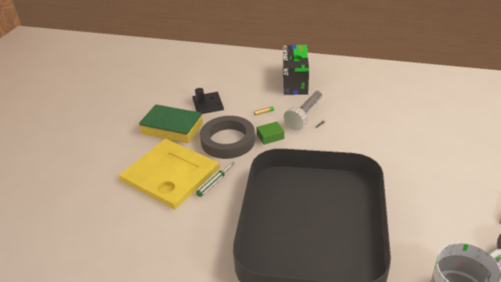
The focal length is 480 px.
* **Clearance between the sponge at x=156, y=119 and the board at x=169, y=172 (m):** 0.012
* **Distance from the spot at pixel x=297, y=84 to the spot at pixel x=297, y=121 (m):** 0.134
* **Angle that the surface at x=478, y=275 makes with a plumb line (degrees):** 2
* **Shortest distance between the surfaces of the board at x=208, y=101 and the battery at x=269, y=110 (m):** 0.068
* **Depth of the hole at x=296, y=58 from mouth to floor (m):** 0.010
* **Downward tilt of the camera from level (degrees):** 39
